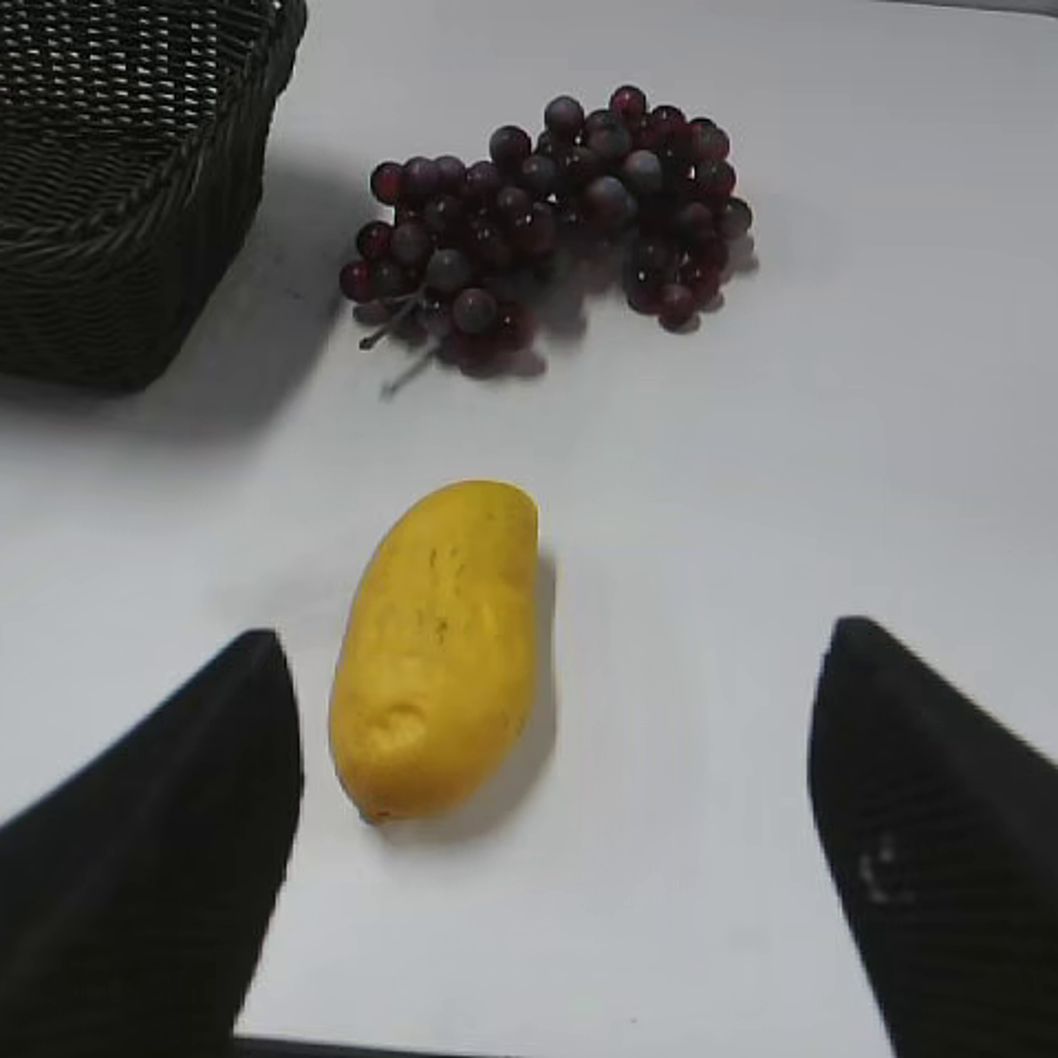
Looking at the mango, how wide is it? Approximately 6.1 cm.
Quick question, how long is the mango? Approximately 10.8 cm.
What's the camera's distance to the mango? Approximately 32.5 cm.
